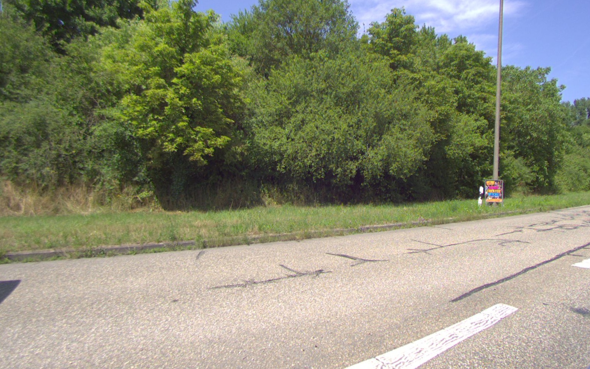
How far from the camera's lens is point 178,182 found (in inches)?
540

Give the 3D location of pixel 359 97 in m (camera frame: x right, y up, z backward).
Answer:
(2.71, 3.49, -15.25)

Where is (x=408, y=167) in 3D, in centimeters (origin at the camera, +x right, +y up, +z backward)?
(464, 66, -1482)

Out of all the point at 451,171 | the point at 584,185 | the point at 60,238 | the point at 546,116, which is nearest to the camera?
the point at 60,238

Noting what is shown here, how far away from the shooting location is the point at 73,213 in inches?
485

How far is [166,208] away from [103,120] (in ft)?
12.7

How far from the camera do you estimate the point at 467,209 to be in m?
12.9

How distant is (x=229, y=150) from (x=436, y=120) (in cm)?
1025

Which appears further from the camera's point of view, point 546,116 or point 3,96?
point 546,116

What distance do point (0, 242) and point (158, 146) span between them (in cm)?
633

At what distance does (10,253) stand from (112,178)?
24.2 ft

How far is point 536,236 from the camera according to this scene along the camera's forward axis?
8.77 metres

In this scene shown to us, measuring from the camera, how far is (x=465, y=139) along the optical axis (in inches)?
714

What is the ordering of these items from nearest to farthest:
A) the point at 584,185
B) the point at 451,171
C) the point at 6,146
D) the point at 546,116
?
the point at 6,146
the point at 451,171
the point at 546,116
the point at 584,185

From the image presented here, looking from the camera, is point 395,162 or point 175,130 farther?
point 395,162

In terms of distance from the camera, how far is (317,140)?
13.6m

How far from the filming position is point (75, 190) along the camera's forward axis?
42.5 ft

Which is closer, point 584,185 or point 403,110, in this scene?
point 403,110

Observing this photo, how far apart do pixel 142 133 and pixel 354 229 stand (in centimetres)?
737

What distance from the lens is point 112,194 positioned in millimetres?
13110

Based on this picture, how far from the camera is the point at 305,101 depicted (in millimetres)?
15590

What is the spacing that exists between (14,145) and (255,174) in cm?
840

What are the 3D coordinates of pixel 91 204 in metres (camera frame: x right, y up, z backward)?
(-6.76, -0.63, -12.69)
